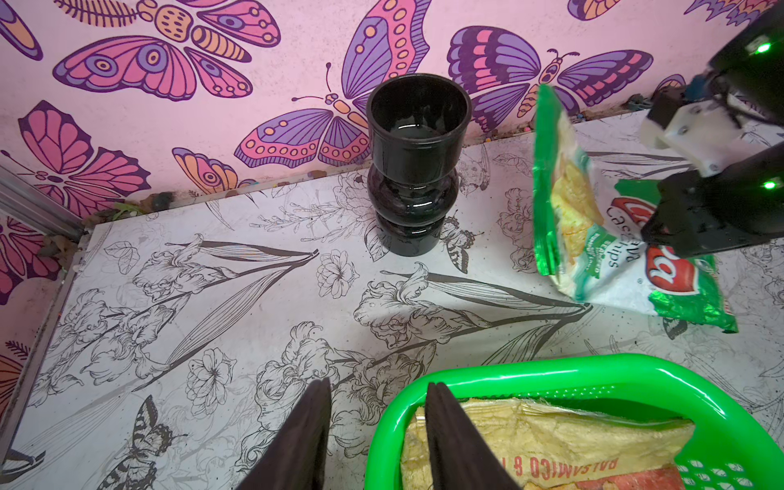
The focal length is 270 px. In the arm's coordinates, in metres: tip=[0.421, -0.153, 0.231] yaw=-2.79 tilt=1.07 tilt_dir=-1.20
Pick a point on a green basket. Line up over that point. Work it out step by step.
Green basket: pixel (635, 386)
Spot straight below the gripper: (387, 418)
Gap right in the image ≈ 0.187 m
Gap up in the image ≈ 0.018 m
Image right, in the arm's axes = (cos(yaw), sin(yaw)) = (cos(-2.79), sin(-2.79)) = (-0.939, -0.344)
Image up, in the arm's axes = (-sin(yaw), cos(yaw)) = (0.344, -0.939)
Move = gap right × image right + gap up × image up = 0.187 × (-0.939, -0.344) + 0.018 × (0.344, -0.939) = (-0.169, -0.081) m
Target = tip + move = (0.421, -0.153) + (-0.169, -0.081) = (0.252, -0.234) m
Length of the move = √((-0.169)² + (-0.081)²) = 0.187 m
Already lined up (within 0.02 m)? 0.187 ≥ 0.02, so no
